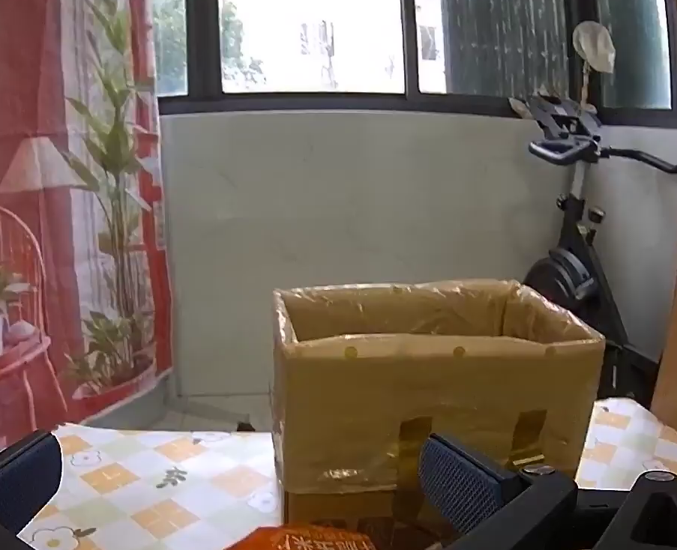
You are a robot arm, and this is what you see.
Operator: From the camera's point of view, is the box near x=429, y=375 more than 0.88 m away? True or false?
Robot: False
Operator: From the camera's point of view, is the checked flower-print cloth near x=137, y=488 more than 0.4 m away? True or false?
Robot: True
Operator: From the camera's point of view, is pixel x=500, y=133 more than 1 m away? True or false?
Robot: True
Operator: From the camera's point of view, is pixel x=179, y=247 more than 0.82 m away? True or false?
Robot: True
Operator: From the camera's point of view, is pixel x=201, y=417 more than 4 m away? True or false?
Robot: False
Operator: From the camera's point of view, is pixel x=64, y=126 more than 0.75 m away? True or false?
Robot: True
